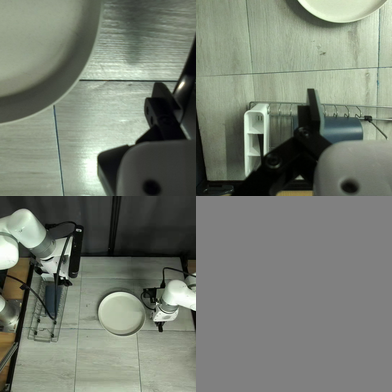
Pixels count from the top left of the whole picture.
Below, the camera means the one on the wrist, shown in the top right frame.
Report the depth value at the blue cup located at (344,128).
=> about 42.3 cm
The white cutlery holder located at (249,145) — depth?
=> about 42.5 cm
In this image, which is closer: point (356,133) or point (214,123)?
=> point (356,133)
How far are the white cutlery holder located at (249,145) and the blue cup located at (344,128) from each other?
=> about 20.9 cm
